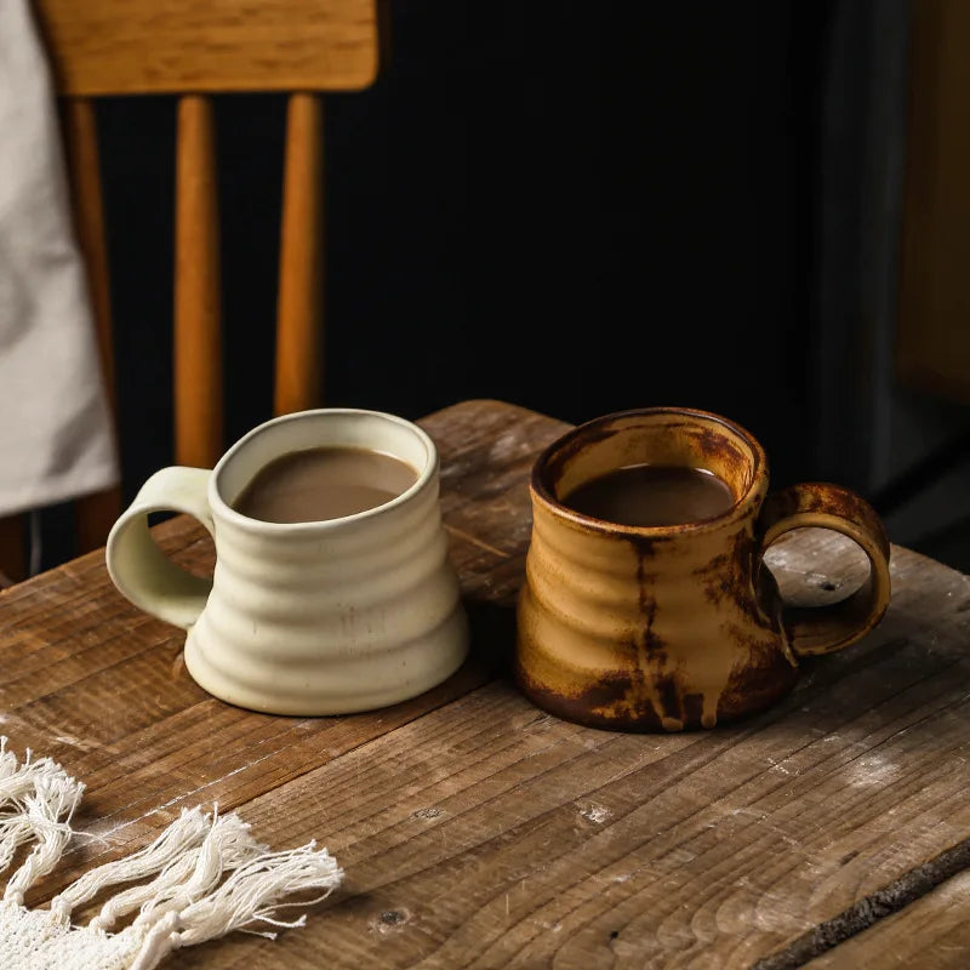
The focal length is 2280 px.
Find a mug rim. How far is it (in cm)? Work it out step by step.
Pixel: (649, 530)
Edges: (530, 481), (768, 472)
Size in the image = √((768 − 530)² + (481 − 472)²) = 238 px
Real size ≈ 8.0 cm
Distance = focal length × real size ÷ size in the image = 2280 × 8.0 ÷ 238 = 76.6 cm
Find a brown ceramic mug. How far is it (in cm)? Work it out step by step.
Pixel: (677, 582)
Edges: (520, 615), (888, 542)
Size in the image = √((888 − 520)² + (615 − 542)²) = 375 px
Real size ≈ 12.8 cm
Distance = focal length × real size ÷ size in the image = 2280 × 12.8 ÷ 375 = 77.8 cm
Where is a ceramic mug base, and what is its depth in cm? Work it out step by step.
Pixel: (319, 688)
Edges: (203, 688), (462, 661)
Size in the image = √((462 − 203)² + (688 − 661)²) = 260 px
Real size ≈ 9.3 cm
Distance = focal length × real size ÷ size in the image = 2280 × 9.3 ÷ 260 = 81.6 cm
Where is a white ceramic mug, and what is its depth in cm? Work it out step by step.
Pixel: (303, 578)
Edges: (109, 540), (461, 608)
Size in the image = √((461 − 109)² + (608 − 540)²) = 359 px
Real size ≈ 12.6 cm
Distance = focal length × real size ÷ size in the image = 2280 × 12.6 ÷ 359 = 80.0 cm
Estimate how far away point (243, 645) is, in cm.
80.3
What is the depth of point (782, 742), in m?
0.774
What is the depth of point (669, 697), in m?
0.778
